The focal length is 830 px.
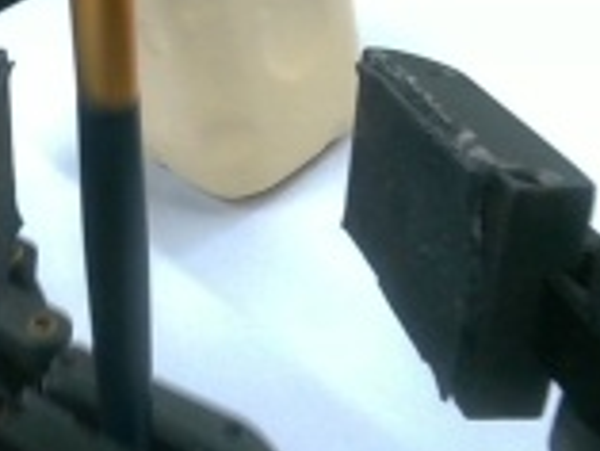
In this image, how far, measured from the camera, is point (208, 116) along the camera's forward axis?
0.979ft

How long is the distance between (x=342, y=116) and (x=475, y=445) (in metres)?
0.14

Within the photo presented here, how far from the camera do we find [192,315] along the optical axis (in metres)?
0.29

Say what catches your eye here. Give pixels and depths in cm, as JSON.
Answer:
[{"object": "cup", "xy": [242, 17], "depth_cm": 27.8}, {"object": "brush", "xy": [105, 66], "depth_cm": 8.9}]

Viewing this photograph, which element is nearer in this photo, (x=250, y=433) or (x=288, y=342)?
(x=250, y=433)

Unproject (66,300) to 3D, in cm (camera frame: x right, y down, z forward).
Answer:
(-8.6, 2.8, 30.3)

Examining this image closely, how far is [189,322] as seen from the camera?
0.944 feet

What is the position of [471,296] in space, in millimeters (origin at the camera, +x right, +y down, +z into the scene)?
(15, 6, 83)

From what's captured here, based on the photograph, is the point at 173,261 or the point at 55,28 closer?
the point at 173,261

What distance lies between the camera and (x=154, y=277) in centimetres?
30.7

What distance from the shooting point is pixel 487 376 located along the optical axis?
86 mm

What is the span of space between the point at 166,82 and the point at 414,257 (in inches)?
8.43

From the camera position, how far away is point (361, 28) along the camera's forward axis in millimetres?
423

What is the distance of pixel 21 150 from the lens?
38.4cm

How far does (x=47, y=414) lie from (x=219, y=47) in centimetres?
18.5

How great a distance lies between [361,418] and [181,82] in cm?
12.5

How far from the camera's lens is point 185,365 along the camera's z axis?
0.898ft

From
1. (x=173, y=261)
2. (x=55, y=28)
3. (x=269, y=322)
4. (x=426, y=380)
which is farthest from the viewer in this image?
(x=55, y=28)
